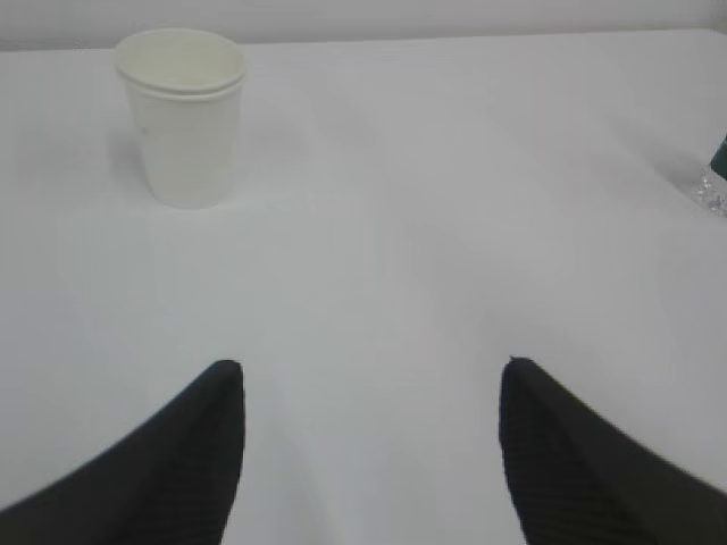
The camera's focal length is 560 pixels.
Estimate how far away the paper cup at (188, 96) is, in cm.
32.8
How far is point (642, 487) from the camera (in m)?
0.072
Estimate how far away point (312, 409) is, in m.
0.263
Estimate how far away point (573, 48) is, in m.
0.650
